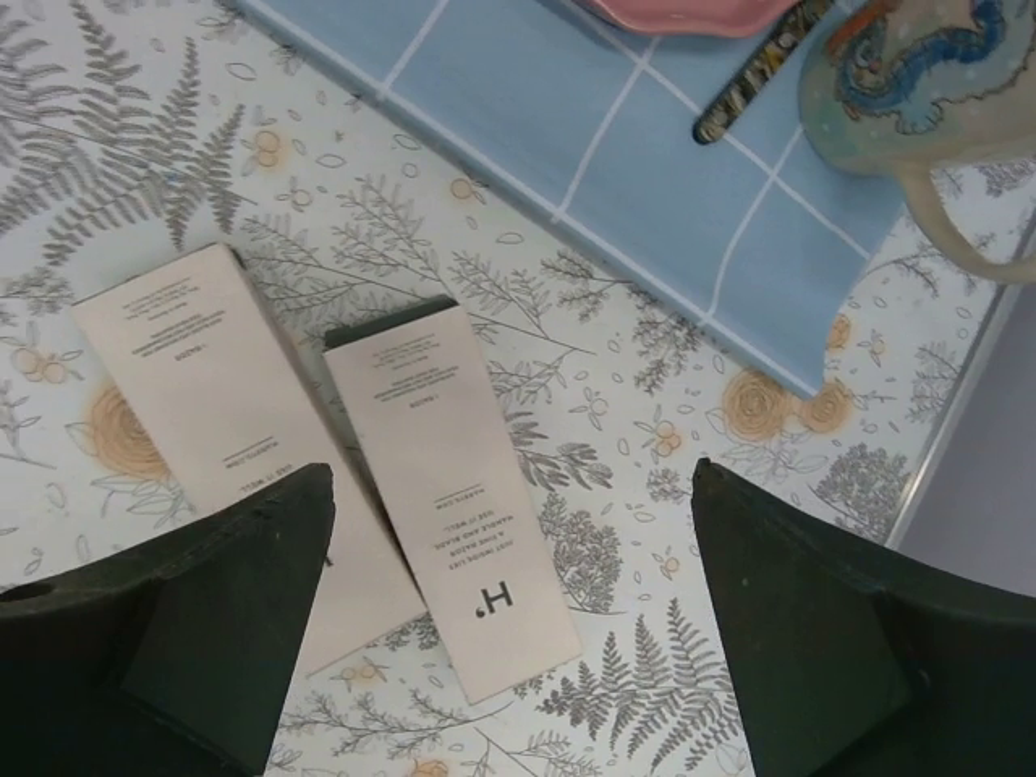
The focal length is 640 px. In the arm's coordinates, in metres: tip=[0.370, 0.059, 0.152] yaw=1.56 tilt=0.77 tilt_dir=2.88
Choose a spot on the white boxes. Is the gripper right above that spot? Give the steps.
White boxes: pixel (211, 405)
Where the gripper would land: (452, 410)
Offset right in the picture ~ -0.088 m
Offset up in the picture ~ 0.004 m
Picture right, in the arm's axes = (cos(yaw), sin(yaw)) = (cos(1.56), sin(1.56)) = (0.011, 1.000)
Picture up, in the arm's axes = (-sin(yaw), cos(yaw)) = (-1.000, 0.011)
Move = offset right * picture right + offset up * picture up = -0.088 * (0.011, 1.000) + 0.004 * (-1.000, 0.011) = (-0.005, -0.088) m
Target = tip + move = (0.370, 0.059) + (-0.005, -0.088) = (0.365, -0.029) m
Length of the move = sqrt((-0.005)**2 + (-0.088)**2) = 0.088 m
Lined up (within 0.02 m)? 0.088 >= 0.02, so no
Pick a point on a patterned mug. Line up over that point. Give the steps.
Patterned mug: pixel (923, 97)
Where the gripper would land: (452, 410)
Offset right in the picture ~ 0.173 m
Offset up in the picture ~ 0.119 m
Picture right, in the arm's axes = (cos(yaw), sin(yaw)) = (cos(1.56), sin(1.56)) = (0.011, 1.000)
Picture up, in the arm's axes = (-sin(yaw), cos(yaw)) = (-1.000, 0.011)
Move = offset right * picture right + offset up * picture up = 0.173 * (0.011, 1.000) + 0.119 * (-1.000, 0.011) = (-0.117, 0.174) m
Target = tip + move = (0.370, 0.059) + (-0.117, 0.174) = (0.253, 0.233) m
Length of the move = sqrt((-0.117)**2 + 0.174**2) = 0.210 m
Already lined up (within 0.02 m)? 0.210 >= 0.02, so no
